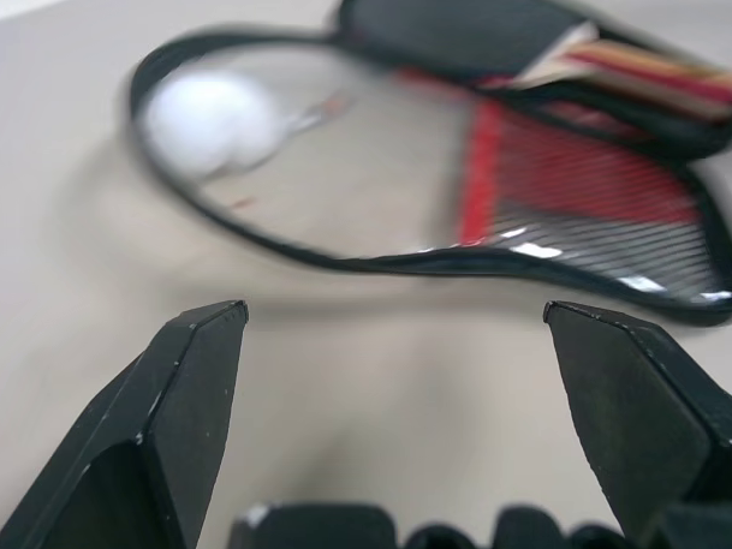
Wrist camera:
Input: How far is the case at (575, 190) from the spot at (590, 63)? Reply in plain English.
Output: About 8.5 cm, straight-line.
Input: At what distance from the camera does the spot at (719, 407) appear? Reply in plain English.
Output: 6.2 cm or so.
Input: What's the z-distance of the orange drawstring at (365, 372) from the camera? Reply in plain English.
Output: I can't tell, because I don't see any orange drawstring.
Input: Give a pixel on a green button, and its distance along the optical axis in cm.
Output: I'd need a view that shows the green button, and this one doesn't.
